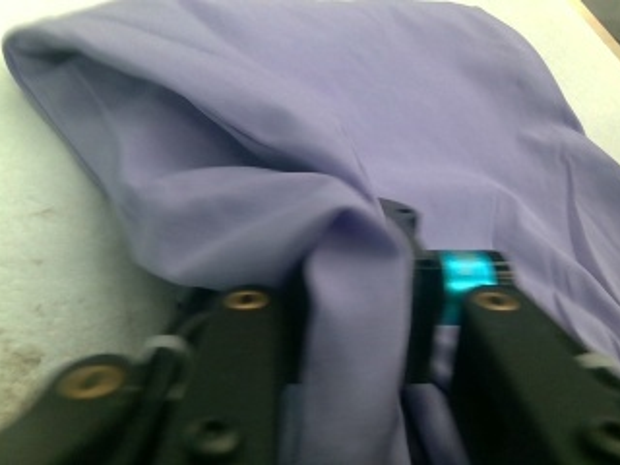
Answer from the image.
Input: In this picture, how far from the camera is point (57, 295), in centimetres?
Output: 8.8 centimetres
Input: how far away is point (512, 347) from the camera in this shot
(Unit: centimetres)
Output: 5.8 centimetres
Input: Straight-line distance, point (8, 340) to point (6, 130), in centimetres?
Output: 5.1 centimetres
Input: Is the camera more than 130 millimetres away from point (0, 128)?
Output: No
